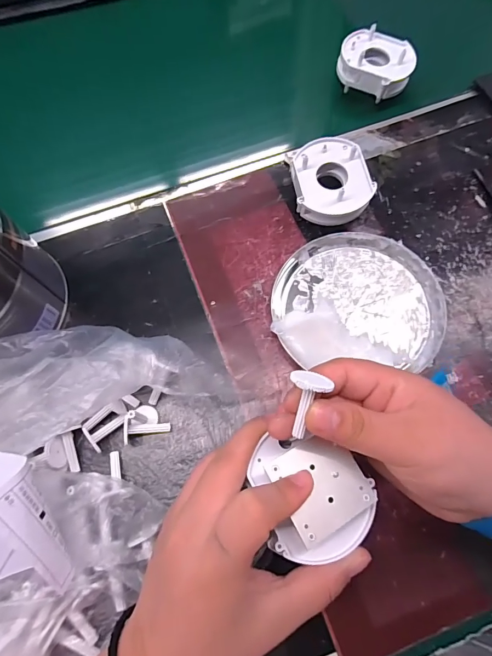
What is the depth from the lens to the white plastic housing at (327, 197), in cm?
31.7
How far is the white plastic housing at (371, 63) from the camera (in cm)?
36.9
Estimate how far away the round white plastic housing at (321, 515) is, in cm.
19.0
